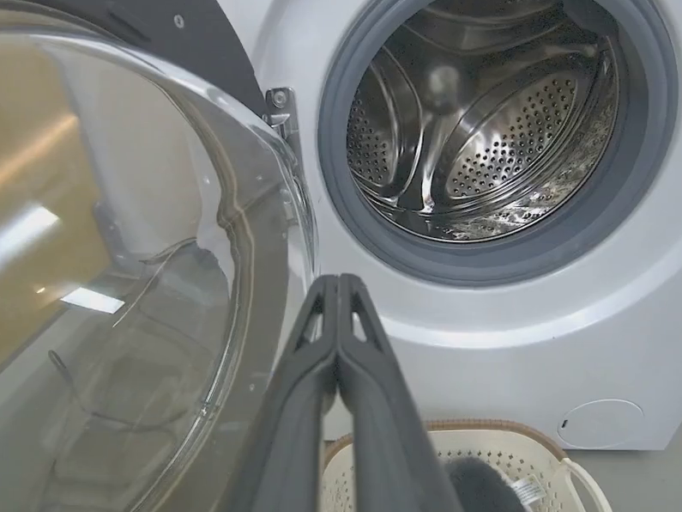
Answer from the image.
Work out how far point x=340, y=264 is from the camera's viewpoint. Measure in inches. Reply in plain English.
Depth: 19.5 inches.
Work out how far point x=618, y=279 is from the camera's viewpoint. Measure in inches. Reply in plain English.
Depth: 18.4 inches.
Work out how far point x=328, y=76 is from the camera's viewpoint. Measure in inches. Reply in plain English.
Depth: 15.7 inches.
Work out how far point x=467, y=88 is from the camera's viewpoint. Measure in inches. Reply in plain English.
Depth: 28.0 inches.
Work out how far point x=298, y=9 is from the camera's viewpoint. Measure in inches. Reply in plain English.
Depth: 14.5 inches.
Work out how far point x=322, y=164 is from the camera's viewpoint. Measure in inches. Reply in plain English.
Depth: 17.3 inches.
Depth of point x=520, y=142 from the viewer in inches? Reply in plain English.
It's about 27.4 inches away.
